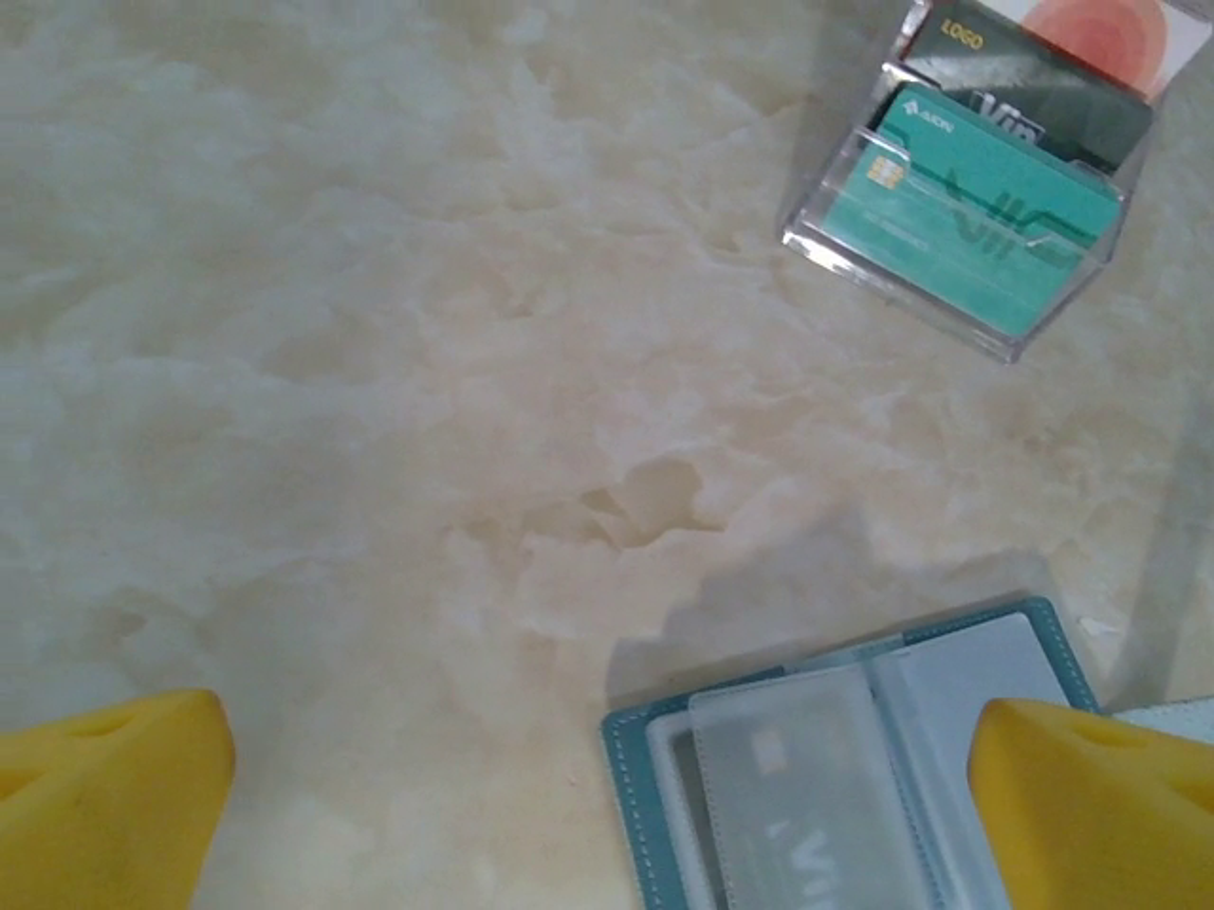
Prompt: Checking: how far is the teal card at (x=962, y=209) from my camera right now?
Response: about 26.7 cm

